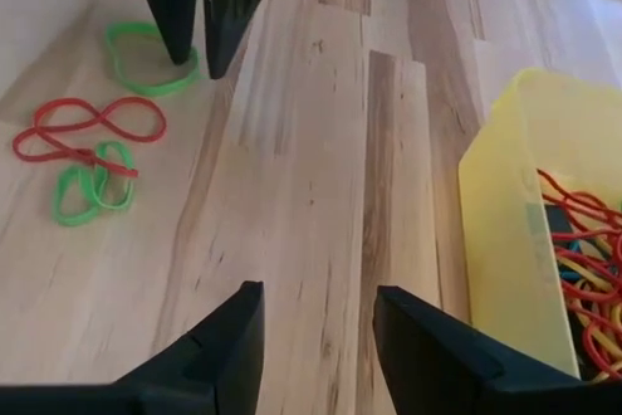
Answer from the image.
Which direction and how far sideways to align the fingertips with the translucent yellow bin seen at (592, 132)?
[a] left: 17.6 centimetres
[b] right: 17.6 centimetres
b
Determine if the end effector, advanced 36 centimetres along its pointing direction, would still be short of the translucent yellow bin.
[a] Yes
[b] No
b
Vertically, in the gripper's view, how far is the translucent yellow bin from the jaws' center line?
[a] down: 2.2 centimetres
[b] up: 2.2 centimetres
b
